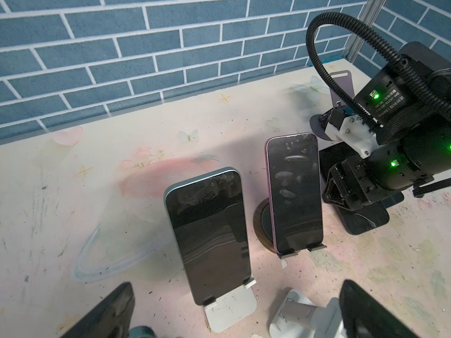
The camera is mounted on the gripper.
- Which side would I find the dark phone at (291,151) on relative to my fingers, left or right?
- Right
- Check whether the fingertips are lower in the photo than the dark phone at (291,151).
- Yes
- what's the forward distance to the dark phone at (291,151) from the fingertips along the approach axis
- 176 mm
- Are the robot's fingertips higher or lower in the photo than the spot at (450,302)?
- Higher
